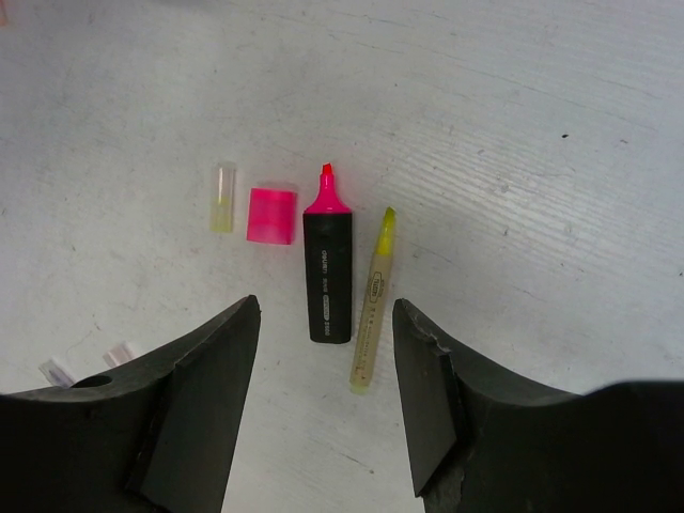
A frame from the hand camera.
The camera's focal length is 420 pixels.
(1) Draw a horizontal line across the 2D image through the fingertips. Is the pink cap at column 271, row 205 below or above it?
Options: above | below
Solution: above
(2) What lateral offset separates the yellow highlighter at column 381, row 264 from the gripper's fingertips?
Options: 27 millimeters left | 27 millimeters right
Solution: 27 millimeters right
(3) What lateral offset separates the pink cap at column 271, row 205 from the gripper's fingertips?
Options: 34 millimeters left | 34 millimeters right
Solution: 34 millimeters left
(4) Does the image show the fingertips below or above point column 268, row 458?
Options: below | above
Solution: above
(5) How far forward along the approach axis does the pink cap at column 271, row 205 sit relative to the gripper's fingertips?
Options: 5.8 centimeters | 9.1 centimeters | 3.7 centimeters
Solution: 9.1 centimeters
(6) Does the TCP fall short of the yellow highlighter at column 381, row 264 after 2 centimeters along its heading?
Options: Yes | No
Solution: Yes
